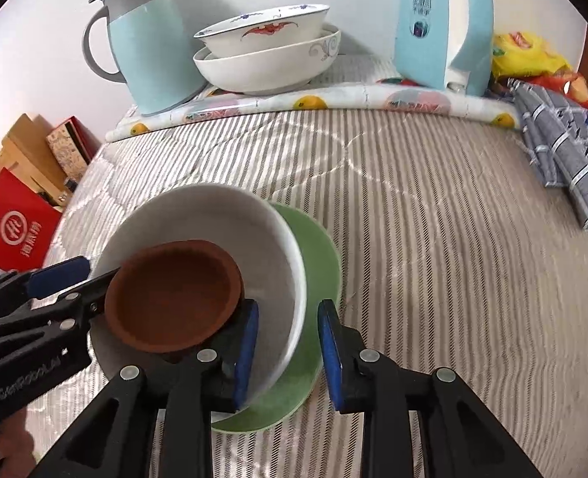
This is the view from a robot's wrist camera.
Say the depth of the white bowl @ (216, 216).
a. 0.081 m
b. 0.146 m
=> b
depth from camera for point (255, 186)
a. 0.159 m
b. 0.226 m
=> b
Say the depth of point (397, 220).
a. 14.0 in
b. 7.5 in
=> b
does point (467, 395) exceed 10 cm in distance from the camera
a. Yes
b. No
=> b
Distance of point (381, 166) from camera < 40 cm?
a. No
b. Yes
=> b
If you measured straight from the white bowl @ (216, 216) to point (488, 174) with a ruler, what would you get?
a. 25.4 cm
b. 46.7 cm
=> a
